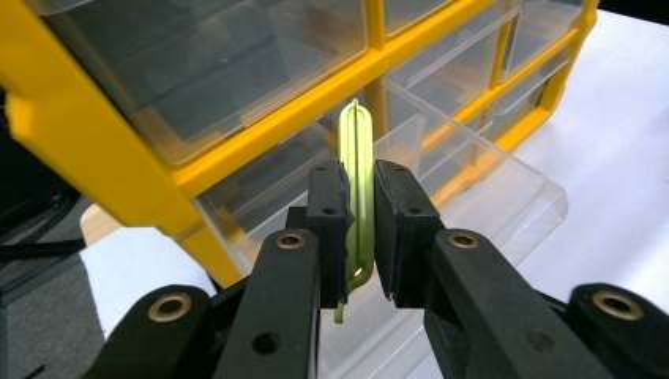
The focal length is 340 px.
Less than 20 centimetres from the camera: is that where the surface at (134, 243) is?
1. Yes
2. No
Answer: 2
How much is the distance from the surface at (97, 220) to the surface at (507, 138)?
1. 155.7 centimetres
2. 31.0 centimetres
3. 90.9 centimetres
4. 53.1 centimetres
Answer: 4
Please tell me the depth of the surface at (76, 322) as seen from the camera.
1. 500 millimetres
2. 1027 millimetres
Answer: 2
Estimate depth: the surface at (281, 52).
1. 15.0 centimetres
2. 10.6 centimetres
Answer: 1
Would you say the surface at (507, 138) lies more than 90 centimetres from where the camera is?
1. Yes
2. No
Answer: 2
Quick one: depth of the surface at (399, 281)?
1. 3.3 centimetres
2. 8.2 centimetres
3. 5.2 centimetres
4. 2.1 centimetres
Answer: 2
